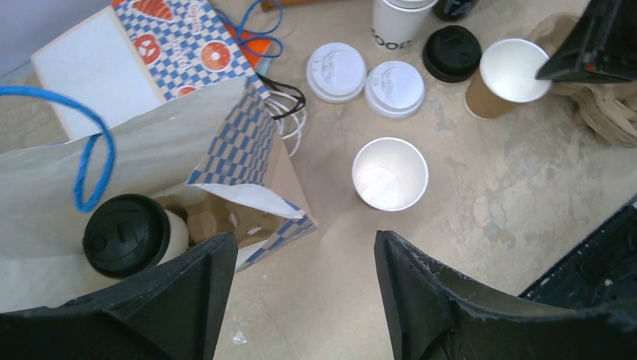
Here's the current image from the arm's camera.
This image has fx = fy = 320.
<question>Is the bag located at (162, 139) still farther away than 300 mm along the line the tool tip is pointing? (yes/no)</question>
<answer>No</answer>
<question>Say whether the arm needs to shift left or right to align with the bag located at (162, 139).</question>
<answer>left</answer>
